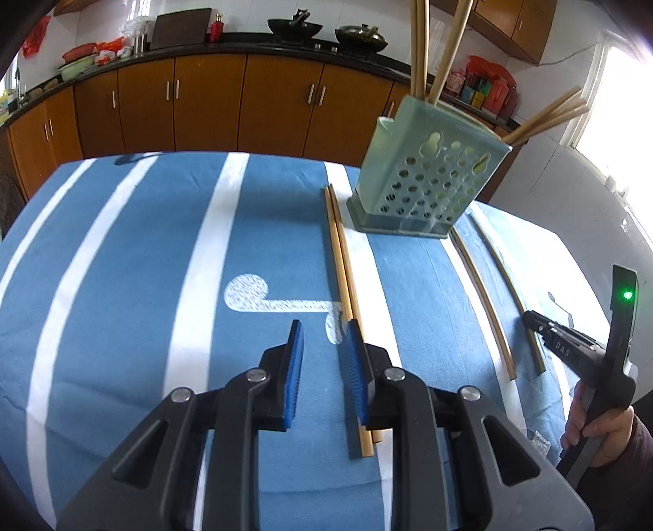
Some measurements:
**Question:** Can you tell how far the spot at (147, 106) is from the camera?
**Answer:** The camera is 0.892 meters from the spot at (147, 106).

**Question:** Is it the green perforated utensil holder near (425, 180) or the spot at (155, 388) that's farther from the camera?
**Answer:** The green perforated utensil holder near (425, 180) is the farther one.

**Question:** Taking depth into account, what's the distance between the spot at (282, 291) and the green perforated utensil holder near (425, 180)?
**Answer:** Looks like 0.164 meters.

**Question:** Please tell me the depth of the spot at (117, 187) as seen from the camera.
**Answer:** Approximately 0.215 meters.

**Question:** Quick one: the spot at (138, 136) or the spot at (234, 464), which is farther out from the camera?
**Answer:** The farther one is the spot at (138, 136).

**Question:** Order the spot at (522, 228) and the spot at (282, 291) by distance to the camera: which is closest?
**Answer:** The spot at (282, 291) is closest.

